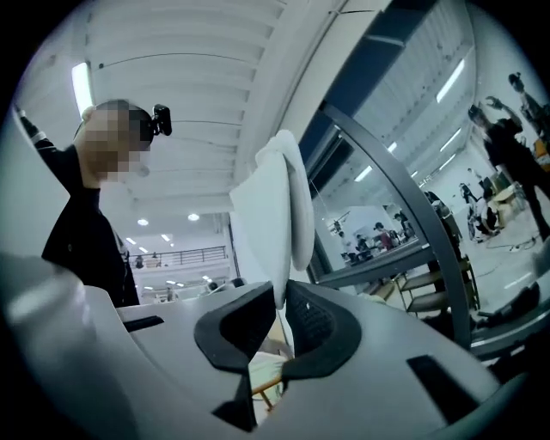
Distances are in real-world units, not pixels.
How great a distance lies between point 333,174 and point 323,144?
21.8 cm

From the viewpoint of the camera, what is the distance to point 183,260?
5.140m

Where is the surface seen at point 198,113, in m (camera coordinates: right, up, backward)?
(-0.902, 1.199, -1.086)

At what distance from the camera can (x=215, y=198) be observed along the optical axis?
2305 mm

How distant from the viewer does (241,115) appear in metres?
1.283

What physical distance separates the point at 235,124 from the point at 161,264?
6792 millimetres

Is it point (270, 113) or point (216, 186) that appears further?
point (216, 186)

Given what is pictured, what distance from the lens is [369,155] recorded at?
1.745ft

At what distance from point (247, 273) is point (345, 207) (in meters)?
1.935

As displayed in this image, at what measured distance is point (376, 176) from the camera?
0.574 metres

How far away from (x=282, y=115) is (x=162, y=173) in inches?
73.19

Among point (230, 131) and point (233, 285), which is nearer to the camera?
point (233, 285)

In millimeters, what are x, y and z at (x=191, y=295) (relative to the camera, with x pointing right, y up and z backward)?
(-157, -137, -187)

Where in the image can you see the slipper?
(277, 201)

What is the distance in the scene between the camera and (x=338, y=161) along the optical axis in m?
0.797

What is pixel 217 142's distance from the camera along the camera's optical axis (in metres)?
1.489

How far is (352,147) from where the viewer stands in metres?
0.625

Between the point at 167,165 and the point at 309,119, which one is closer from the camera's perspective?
the point at 309,119
